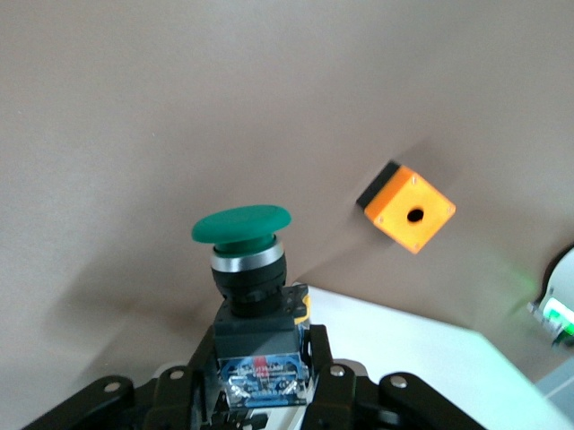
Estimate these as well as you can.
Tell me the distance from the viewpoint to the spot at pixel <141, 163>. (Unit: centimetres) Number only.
39.0

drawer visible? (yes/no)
No

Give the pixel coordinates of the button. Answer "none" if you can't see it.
<243, 226>

